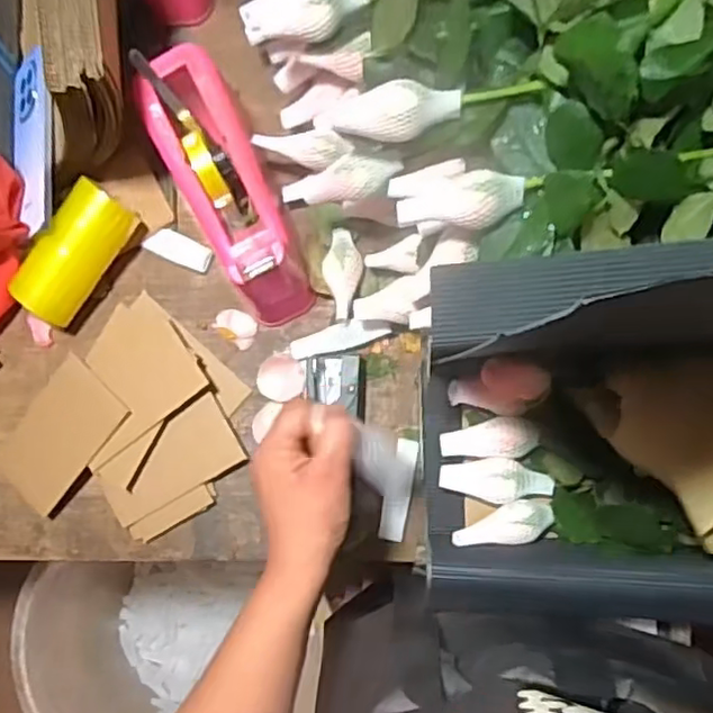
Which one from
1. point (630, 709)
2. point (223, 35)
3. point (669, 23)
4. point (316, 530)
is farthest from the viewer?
point (223, 35)

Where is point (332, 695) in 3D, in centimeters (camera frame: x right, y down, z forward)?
(-2.0, 27.9, 52.4)

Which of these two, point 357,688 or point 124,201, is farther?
point 124,201

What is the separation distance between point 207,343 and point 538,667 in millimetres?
401

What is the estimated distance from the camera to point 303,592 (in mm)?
428

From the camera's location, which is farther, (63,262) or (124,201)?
(124,201)

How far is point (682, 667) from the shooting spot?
0.413 metres

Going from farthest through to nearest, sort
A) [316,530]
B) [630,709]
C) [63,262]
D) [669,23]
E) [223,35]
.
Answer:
[223,35], [63,262], [669,23], [316,530], [630,709]

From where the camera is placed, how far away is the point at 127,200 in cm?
66.7

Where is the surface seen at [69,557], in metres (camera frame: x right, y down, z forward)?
(-0.286, 0.199, 0.632)

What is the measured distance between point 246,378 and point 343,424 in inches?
7.86

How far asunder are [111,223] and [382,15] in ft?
0.885

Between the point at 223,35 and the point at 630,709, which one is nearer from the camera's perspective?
the point at 630,709

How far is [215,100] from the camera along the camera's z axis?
0.562 metres

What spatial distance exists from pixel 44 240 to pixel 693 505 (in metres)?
0.533

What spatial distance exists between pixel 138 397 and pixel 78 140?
0.210 meters

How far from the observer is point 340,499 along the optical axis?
445 mm

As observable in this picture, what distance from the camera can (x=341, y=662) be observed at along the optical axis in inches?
20.92

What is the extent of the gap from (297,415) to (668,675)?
0.279m

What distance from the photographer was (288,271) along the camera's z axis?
567 mm

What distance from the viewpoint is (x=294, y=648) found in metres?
0.418

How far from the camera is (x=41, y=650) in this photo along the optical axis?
3.481ft

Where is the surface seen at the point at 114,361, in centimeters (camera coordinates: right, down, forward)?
(-22.3, 0.7, 61.4)
